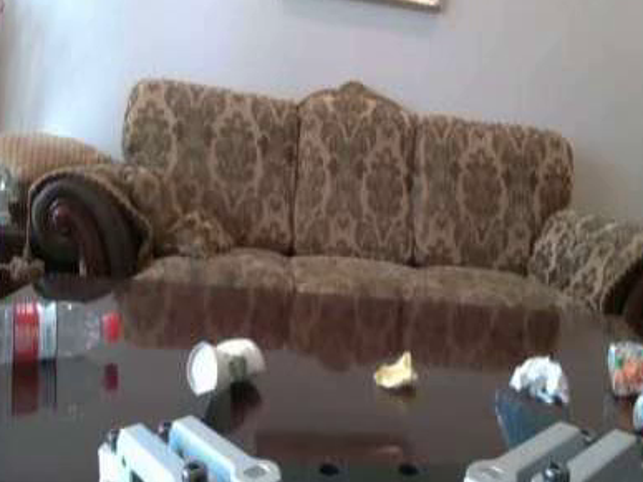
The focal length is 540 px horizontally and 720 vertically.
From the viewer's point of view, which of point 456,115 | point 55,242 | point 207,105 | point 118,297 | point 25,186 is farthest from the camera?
point 456,115

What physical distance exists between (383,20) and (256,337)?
1944mm

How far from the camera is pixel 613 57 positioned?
2.754 m

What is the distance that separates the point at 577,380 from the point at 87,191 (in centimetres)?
145.4

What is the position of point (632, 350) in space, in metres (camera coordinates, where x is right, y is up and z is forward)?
(0.553, -0.145, 0.946)

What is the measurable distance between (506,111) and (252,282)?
5.383 feet

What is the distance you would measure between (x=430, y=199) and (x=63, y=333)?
1825 millimetres

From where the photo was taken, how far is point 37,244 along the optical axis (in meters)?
1.717

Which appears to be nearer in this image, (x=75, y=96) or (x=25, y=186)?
(x=25, y=186)

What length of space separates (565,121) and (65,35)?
8.180 ft

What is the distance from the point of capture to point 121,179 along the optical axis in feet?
6.047

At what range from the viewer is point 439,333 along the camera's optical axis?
3.714 ft

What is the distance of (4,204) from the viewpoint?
1.784 meters

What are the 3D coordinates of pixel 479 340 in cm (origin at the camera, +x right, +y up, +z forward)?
(33.0, -15.3, 111.4)

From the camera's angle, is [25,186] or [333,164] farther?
[333,164]

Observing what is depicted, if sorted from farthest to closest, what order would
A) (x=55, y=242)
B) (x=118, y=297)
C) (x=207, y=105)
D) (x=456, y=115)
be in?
(x=456, y=115), (x=207, y=105), (x=55, y=242), (x=118, y=297)

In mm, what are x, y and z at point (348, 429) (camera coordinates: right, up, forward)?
(37, -183, 703)

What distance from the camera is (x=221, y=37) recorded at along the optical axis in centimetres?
257.7

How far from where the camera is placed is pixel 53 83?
8.284ft

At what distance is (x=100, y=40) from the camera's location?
2.526 meters

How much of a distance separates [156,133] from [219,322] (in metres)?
1.400

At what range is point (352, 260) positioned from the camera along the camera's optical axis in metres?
2.176

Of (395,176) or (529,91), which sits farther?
(529,91)
